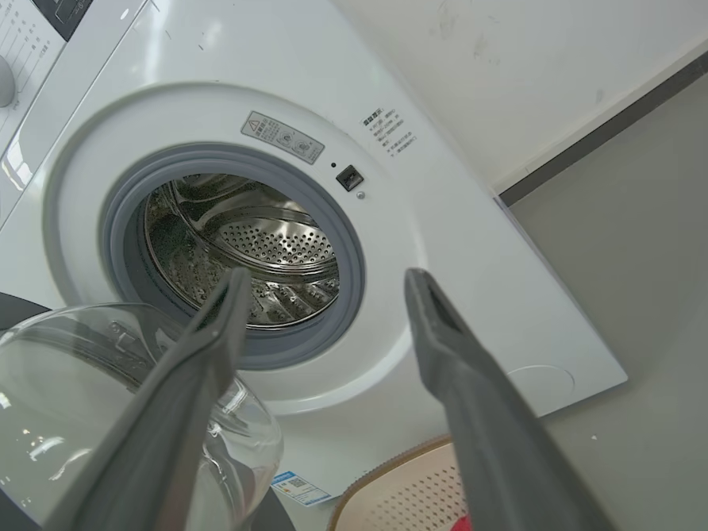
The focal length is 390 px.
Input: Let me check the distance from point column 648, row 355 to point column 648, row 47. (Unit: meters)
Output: 0.670 meters or so.
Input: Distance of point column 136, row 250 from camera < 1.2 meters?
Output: Yes
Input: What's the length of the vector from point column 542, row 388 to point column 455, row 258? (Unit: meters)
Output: I'd say 0.256 meters.
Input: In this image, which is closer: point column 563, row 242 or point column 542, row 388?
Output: Point column 542, row 388.
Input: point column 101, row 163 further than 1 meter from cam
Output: No
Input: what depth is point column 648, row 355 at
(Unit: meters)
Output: Around 0.588 meters.
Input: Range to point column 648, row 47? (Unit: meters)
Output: I'd estimate 0.847 meters.
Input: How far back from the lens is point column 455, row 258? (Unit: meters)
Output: Looks like 0.446 meters.
